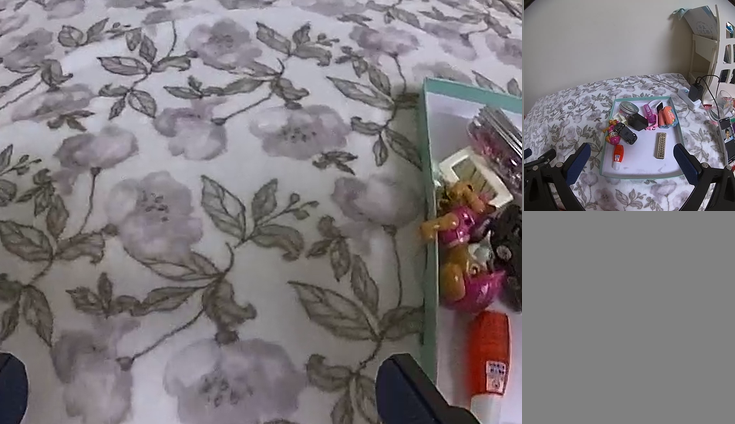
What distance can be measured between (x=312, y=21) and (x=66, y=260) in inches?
12.79

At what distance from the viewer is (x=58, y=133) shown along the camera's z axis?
1.192 feet

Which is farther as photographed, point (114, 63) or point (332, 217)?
point (114, 63)

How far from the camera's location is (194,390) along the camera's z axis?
0.834 ft

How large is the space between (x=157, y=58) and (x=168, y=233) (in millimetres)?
194

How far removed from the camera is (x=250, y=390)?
0.256 metres

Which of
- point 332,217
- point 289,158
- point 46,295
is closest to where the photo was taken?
point 46,295

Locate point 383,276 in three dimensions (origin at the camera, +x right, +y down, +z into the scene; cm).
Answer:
(8.0, 4.1, 29.9)

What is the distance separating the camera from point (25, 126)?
36.0 centimetres

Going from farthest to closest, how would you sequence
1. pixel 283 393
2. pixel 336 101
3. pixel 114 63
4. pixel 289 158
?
pixel 114 63 > pixel 336 101 > pixel 289 158 > pixel 283 393

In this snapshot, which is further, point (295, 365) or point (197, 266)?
point (197, 266)

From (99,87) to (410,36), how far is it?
1.008 feet

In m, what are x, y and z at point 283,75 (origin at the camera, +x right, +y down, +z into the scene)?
(0.021, -0.120, 0.407)

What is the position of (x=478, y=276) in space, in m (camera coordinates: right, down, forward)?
(0.129, 0.036, 0.257)

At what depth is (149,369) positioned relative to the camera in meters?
0.260

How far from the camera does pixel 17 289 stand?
283mm

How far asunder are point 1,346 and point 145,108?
0.221 metres

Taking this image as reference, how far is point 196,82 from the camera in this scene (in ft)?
1.307

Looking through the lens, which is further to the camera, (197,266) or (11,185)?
(11,185)

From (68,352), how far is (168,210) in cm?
11.8

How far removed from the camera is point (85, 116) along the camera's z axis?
37.0 centimetres

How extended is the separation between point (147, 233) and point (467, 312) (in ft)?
0.712

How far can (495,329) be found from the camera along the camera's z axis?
0.253 metres
